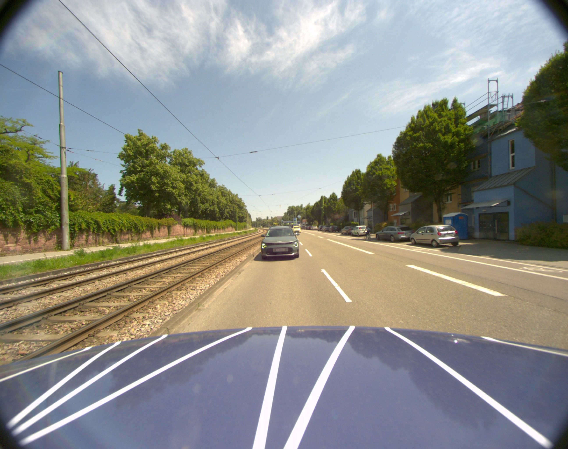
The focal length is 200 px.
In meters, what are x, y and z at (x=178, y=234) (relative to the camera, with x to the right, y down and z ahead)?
(-15.36, 1.10, 28.77)

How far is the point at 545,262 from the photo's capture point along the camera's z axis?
330 inches

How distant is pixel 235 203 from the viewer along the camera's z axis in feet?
259

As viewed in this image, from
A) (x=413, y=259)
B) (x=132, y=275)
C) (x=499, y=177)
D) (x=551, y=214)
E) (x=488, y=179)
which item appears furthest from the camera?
(x=488, y=179)

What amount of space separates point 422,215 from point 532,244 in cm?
1389

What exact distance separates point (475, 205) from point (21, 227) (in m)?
30.2

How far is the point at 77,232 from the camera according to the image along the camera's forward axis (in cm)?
1406

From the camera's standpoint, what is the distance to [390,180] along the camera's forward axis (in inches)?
1159

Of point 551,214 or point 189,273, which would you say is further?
point 551,214

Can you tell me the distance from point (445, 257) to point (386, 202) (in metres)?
23.3

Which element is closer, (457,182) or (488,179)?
(488,179)

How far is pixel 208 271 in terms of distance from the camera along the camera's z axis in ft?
25.3

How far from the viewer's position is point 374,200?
30089mm

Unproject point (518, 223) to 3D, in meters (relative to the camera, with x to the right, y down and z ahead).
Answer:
(15.82, -0.25, 13.53)

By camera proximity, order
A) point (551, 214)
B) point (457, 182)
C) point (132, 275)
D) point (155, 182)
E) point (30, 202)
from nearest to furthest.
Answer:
1. point (132, 275)
2. point (30, 202)
3. point (551, 214)
4. point (457, 182)
5. point (155, 182)

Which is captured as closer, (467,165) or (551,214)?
(551,214)

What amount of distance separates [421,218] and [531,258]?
654 inches

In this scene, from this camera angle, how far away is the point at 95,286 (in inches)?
246

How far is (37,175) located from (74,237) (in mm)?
4317

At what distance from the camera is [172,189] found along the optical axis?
27870 mm

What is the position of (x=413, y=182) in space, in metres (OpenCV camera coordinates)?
(12.61, -4.31, 19.62)

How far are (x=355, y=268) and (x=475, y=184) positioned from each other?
20.1 m

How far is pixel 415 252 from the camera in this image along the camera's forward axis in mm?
12032
